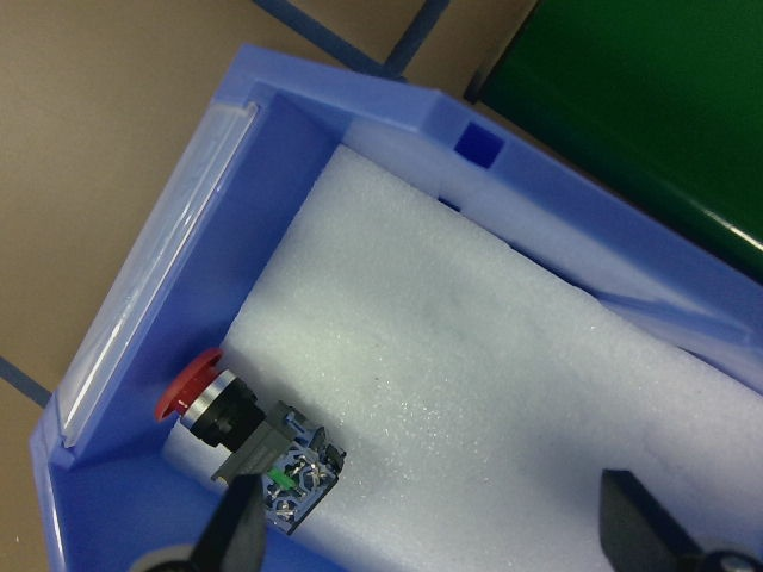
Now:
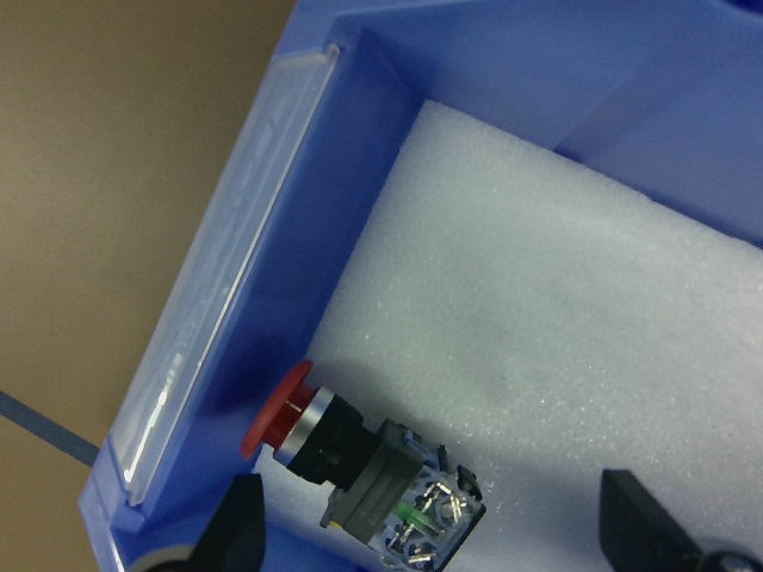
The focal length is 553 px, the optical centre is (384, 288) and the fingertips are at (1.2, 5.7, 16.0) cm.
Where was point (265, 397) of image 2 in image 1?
[177, 373]
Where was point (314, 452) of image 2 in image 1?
[209, 421]
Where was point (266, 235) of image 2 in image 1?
[188, 246]
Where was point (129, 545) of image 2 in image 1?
[60, 478]
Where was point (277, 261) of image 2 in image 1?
[197, 267]
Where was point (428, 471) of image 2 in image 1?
[297, 446]
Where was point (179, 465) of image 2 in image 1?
[105, 419]
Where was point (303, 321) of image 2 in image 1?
[222, 314]
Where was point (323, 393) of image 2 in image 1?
[226, 375]
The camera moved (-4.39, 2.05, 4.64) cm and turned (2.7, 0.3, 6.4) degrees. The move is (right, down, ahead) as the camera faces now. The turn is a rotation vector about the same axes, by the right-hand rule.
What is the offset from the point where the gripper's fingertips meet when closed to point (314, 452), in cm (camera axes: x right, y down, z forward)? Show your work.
Match in image 1: (209, 421)
Lens distortion: small
Without the rotation = (209, 421) rotated by (-2.7, -0.3, -6.4) degrees = (221, 468)
Disparity in x = 221 − 314 = -93 px
Pixels from centre = 221 − 384 = -163 px
Depth = (focal length × move right − pixels from centre × move ahead) ÷ disparity = (553 × (-4.39) − (-163) × 4.64) ÷ (-93) = (-2427.67 − (-756.32)) ÷ (-93) = -1671.35 ÷ (-93) = 18.0 cm
Right of the camera = (x − centre x) × depth ÷ focal length = (314 − 384) × 18.0 ÷ 553 = -2.3 cm
Down from the camera = (y − centre y) × depth ÷ focal length = (452 − 288) × 18.0 ÷ 553 = 5.3 cm
From the fingertips = (right, down, depth) − fingertips = (-2.3, 5.3, 18.0) − (1.2, 5.7, 16.0) = (-3.5, -0.4, 2.0) cm
Between the fingers? no
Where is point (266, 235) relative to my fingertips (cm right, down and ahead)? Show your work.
Match in image 1: (188, 246)
Lens distortion: small
Without the rotation = (188, 246) rotated by (-2.7, -0.3, -6.4) degrees = (183, 294)
Disparity in x = 183 − 266 = -83 px
Pixels from centre = 183 − 384 = -201 px
Depth = (focal length × move right − pixels from centre × move ahead) ÷ disparity = (553 × (-4.39) − (-201) × 4.64) ÷ (-83) = (-2427.67 − (-932.64)) ÷ (-83) = -1495.03 ÷ (-83) = 18.0 cm
Right of the camera = (x − centre x) × depth ÷ focal length = (266 − 384) × 18.0 ÷ 553 = -3.8 cm
Down from the camera = (y − centre y) × depth ÷ focal length = (235 − 288) × 18.0 ÷ 553 = -1.7 cm
From the fingertips = (right, down, depth) − fingertips = (-3.8, -1.7, 18.0) − (1.2, 5.7, 16.0) = (-5.0, -7.4, 2.0) cm
Between the fingers? no
